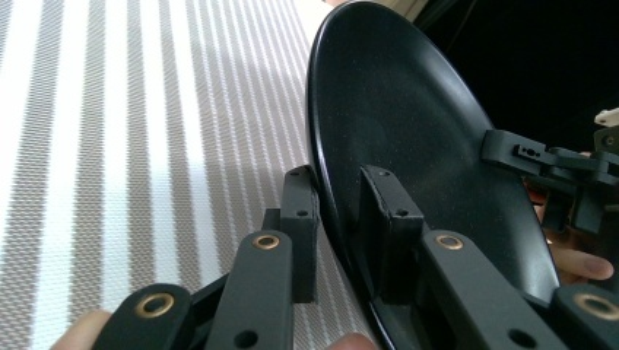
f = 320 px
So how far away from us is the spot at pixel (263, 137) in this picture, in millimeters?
Somewhere near 252 millimeters.
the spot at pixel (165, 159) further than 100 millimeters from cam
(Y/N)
Y
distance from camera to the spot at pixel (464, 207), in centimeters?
I'd say 20.0 centimeters.
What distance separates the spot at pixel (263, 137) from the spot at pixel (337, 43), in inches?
It's about 4.3 inches.
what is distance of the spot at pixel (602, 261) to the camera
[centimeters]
I'd say 20.9 centimeters.
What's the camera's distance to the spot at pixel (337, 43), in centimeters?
Somewhere near 16.2 centimeters.
